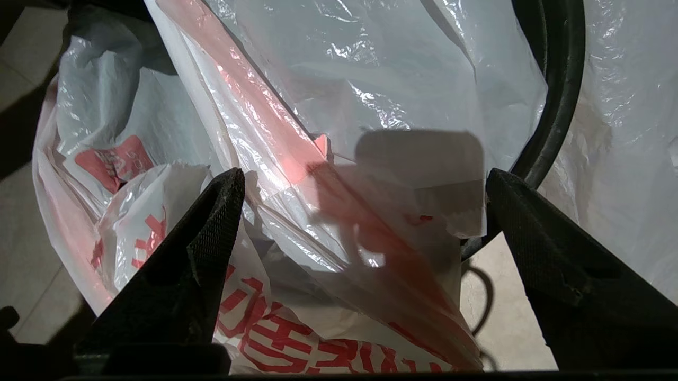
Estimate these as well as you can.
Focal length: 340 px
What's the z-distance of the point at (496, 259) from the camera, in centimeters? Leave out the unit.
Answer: 39.7
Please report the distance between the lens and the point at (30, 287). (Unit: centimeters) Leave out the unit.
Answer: 50.0
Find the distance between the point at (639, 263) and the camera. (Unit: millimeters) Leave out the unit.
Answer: 272
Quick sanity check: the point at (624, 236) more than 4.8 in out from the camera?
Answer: yes
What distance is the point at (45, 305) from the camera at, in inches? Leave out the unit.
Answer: 19.4
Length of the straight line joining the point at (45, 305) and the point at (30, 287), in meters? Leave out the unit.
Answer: 0.038
